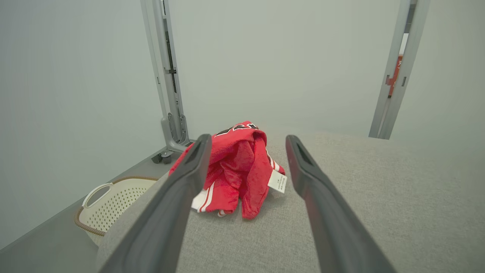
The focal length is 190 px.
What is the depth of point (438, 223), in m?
0.24
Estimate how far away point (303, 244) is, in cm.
24.0
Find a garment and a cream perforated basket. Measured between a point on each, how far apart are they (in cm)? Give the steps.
Garment: pixel (243, 166), depth: about 28.4 cm
Cream perforated basket: pixel (96, 215), depth: about 62.3 cm
Offset in the image plane: about 56.2 cm
Depth offset = 62.3 - 28.4 = 33.9 cm
Straight-line distance = sqrt(offset in the image plane^2 + depth offset^2) = sqrt(56.2^2 + 33.9^2) = 65.6 cm
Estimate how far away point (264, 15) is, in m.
0.75
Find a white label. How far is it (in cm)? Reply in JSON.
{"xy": [277, 183], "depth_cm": 28.2}
